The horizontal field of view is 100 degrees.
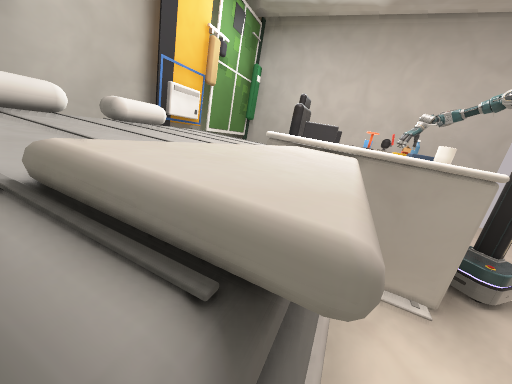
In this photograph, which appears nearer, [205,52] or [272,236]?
[272,236]

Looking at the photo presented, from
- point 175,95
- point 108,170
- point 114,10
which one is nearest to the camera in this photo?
point 108,170

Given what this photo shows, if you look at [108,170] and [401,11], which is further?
[401,11]

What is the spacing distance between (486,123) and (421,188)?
297.7 centimetres

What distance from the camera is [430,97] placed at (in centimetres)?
307.7

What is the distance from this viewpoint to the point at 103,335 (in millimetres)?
113

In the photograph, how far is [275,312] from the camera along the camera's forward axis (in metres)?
0.195

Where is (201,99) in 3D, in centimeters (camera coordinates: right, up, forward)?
(-73.1, 124.0, 289.2)

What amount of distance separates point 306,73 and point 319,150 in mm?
3009

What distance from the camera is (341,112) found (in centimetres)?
357.5

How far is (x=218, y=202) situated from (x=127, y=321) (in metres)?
0.088

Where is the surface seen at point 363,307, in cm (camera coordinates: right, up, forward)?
(6.1, -6.5, 12.2)

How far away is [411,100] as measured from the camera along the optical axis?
10.403ft

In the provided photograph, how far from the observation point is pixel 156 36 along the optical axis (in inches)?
91.52

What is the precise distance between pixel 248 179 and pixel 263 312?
0.127 metres

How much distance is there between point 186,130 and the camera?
1.862 metres

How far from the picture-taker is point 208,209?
159mm

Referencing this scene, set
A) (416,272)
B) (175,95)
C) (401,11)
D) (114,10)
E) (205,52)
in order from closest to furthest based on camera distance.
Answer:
(416,272) < (114,10) < (175,95) < (205,52) < (401,11)

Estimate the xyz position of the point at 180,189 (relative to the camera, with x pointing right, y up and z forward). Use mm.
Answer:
(-61, 2, 174)

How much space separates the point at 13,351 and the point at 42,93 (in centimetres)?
146.3

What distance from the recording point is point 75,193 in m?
0.215

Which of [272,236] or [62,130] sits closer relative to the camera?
[272,236]

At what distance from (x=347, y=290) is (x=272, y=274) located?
0.044 m
